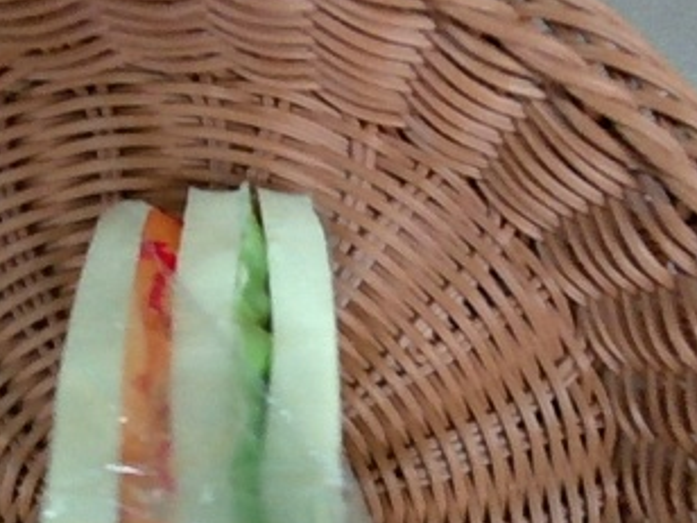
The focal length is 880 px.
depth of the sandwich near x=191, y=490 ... 14.7 centimeters
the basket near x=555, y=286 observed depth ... 19.8 centimeters
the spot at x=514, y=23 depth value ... 15.2 centimeters
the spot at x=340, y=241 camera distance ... 19.8 centimeters
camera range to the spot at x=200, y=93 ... 19.3 centimeters
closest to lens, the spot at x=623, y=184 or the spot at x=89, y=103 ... the spot at x=623, y=184
